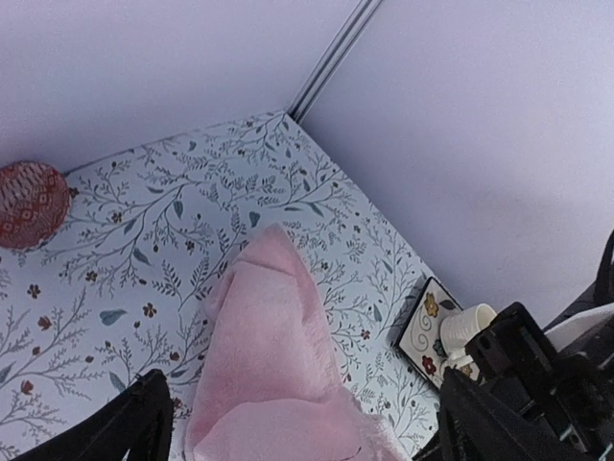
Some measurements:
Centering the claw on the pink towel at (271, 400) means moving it 1.5 inches to the left and 9.9 inches down.
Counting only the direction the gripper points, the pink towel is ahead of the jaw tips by 6.5 inches.
